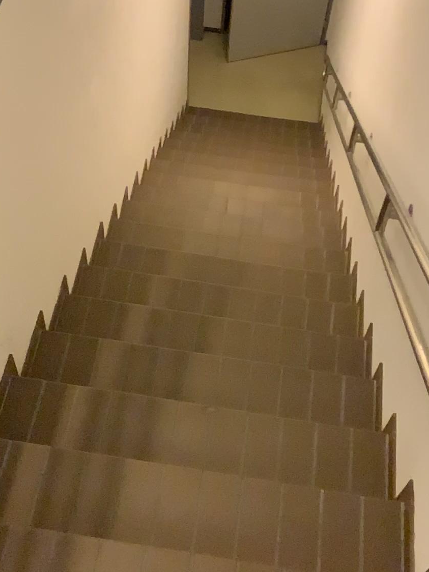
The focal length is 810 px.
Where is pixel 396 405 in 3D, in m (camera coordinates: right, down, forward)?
(0.54, 0.36, 2.43)

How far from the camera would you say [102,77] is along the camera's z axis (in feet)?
10.8

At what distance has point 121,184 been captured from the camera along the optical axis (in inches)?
163

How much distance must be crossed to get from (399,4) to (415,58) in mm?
613

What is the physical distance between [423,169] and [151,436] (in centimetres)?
116

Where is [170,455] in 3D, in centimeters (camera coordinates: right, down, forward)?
(-12, 48, 231)

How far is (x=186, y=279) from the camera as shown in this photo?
348 cm

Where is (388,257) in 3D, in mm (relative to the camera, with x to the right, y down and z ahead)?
(612, -102, 2855)

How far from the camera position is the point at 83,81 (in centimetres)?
295

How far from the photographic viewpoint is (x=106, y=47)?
3.27 metres

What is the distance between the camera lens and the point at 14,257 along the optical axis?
2388 mm

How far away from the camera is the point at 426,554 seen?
1.84 meters

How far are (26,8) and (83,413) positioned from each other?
116cm

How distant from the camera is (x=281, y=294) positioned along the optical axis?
3.47 meters

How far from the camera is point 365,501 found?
220 centimetres
